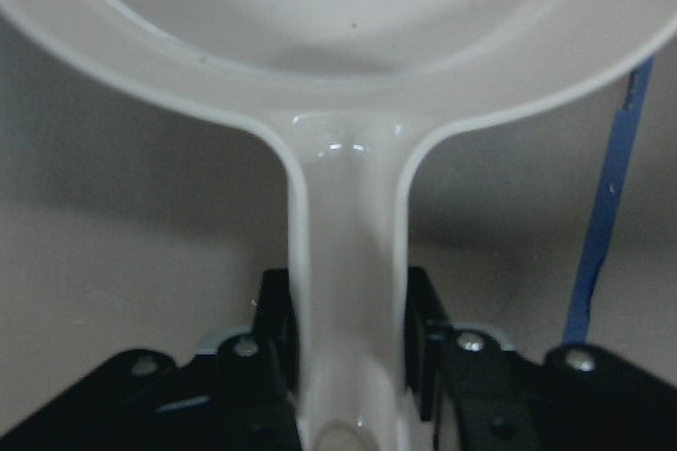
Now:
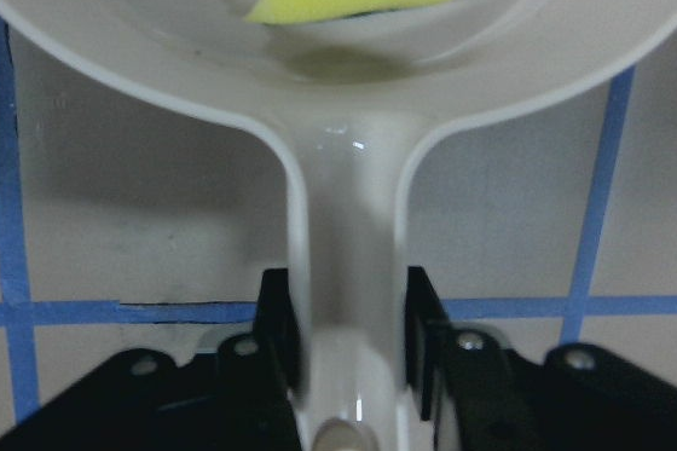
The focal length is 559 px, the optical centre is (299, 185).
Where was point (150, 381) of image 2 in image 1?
on the gripper
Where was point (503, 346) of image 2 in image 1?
on the gripper
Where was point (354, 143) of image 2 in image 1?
moved
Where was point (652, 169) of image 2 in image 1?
out of view
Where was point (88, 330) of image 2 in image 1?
out of view
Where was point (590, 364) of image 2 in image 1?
on the gripper
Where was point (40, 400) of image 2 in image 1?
out of view
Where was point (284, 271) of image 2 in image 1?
on the gripper
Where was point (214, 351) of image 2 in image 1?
on the gripper
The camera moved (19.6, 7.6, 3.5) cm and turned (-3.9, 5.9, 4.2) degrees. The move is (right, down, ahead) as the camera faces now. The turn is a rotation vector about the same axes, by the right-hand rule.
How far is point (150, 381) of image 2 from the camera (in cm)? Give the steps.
Match in image 1: it moves with the camera, so can't triangulate
Depth by eye: about 10.0 cm
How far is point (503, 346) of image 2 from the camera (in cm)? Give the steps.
Match in image 1: it moves with the camera, so can't triangulate
Depth by eye: about 10.6 cm
